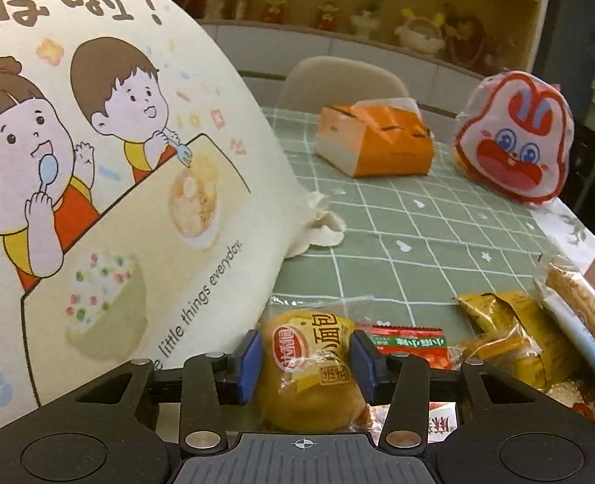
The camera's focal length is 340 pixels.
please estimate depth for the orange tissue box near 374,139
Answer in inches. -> 15.2 inches.
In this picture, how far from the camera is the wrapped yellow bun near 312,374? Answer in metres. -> 0.129 metres.
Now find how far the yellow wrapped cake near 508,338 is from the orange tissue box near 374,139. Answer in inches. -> 10.9 inches.
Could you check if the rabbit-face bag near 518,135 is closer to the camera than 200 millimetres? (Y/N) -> N.
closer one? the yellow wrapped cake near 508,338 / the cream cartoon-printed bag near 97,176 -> The cream cartoon-printed bag.
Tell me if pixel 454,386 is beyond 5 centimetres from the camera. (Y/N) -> Y.
